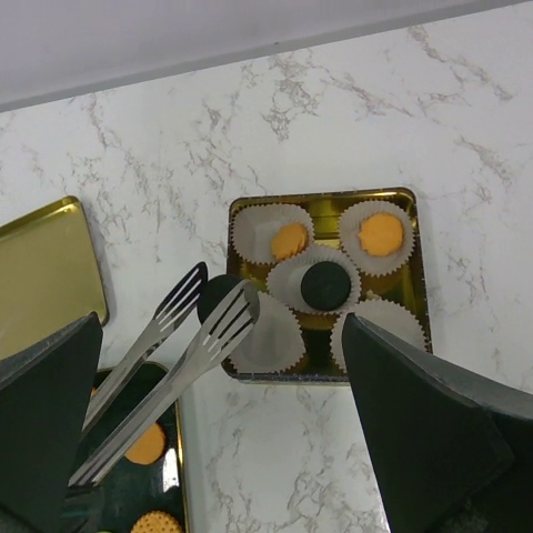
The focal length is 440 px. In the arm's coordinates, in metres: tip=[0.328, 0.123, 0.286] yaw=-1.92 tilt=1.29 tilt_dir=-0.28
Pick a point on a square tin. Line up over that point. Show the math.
Square tin: pixel (304, 376)
Spot straight below the gripper: (295, 409)
Offset right in the image ≈ 0.014 m
Offset up in the image ≈ 0.020 m
Image right, in the arm's axes = (cos(yaw), sin(yaw)) = (cos(-1.92), sin(-1.92)) = (-0.342, -0.940)
Image up, in the arm's axes = (-sin(yaw), cos(yaw)) = (0.940, -0.342)
Move = offset right × image right + offset up × image up = 0.014 × (-0.342, -0.940) + 0.020 × (0.940, -0.342) = (0.014, -0.020) m
Goal = tip + move = (0.328, 0.123) + (0.014, -0.020) = (0.342, 0.103) m
Length of the move = √(0.014² + (-0.020)²) = 0.024 m
Already lined up (within 0.02 m)? 0.024 ≥ 0.02, so no
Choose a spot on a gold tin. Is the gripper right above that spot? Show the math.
Gold tin: pixel (327, 199)
Spot straight below the gripper: (295, 409)
Offset right in the image ≈ 0.048 m
Offset up in the image ≈ 0.186 m
Image right, in the arm's axes = (cos(yaw), sin(yaw)) = (cos(-1.92), sin(-1.92)) = (-0.342, -0.940)
Image up, in the arm's axes = (-sin(yaw), cos(yaw)) = (0.940, -0.342)
Move = offset right × image right + offset up × image up = 0.048 × (-0.342, -0.940) + 0.186 × (0.940, -0.342) = (0.158, -0.109) m
Goal = tip + move = (0.328, 0.123) + (0.158, -0.109) = (0.486, 0.014) m
Length of the move = √(0.158² + (-0.109)²) = 0.192 m
Lined up (within 0.02 m)? 0.192 ≥ 0.02, so no
